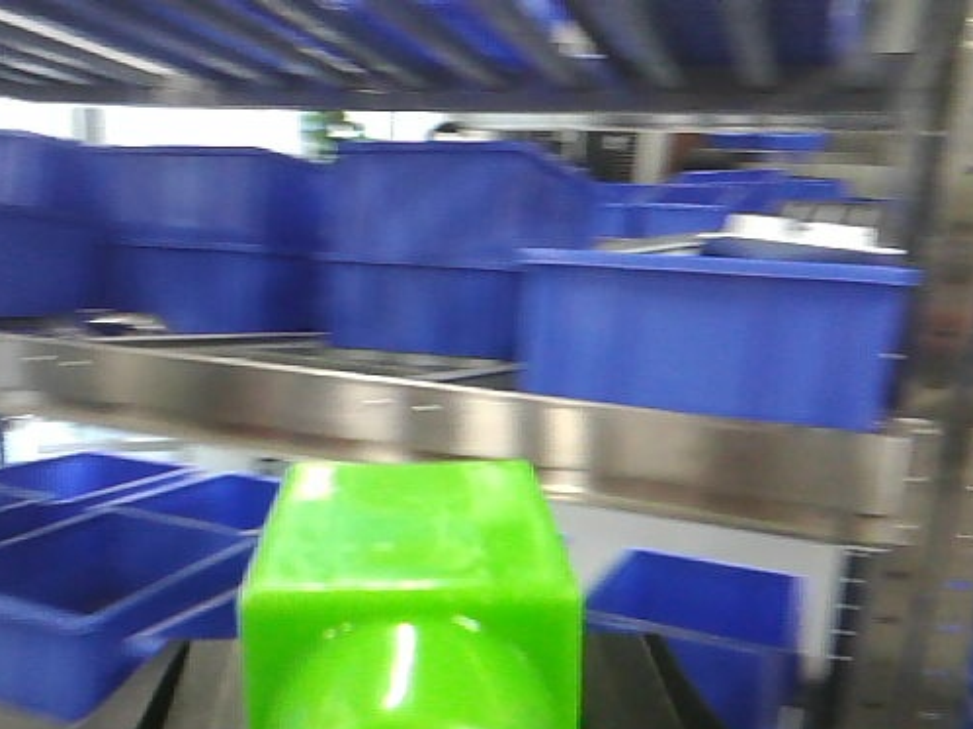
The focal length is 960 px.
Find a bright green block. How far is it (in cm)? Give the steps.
Pixel: (409, 587)
Opposite edges: (245, 699), (581, 699)
Apparent size = 581 - 245 = 336 px
Actual size ≈ 3.1 cm
Depth = focal length * actual size / apparent size = 960 * 3.1 / 336 = 8.9 cm
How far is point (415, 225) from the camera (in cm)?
127.0
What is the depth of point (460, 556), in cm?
9.2
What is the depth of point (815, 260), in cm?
107.2
